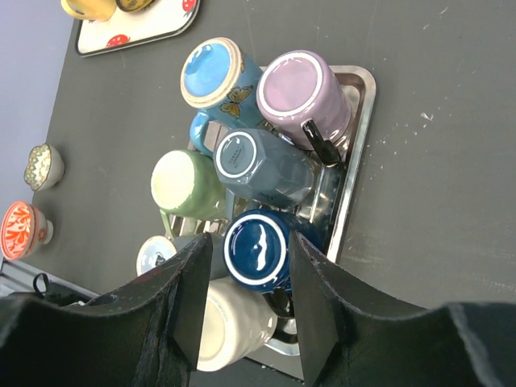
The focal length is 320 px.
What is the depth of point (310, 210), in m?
0.384
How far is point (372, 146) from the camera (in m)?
0.360
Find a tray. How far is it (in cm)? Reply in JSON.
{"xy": [326, 205], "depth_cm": 37.4}
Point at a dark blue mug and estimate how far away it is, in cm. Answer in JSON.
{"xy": [256, 258], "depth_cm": 31.3}
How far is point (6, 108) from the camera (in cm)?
69.0
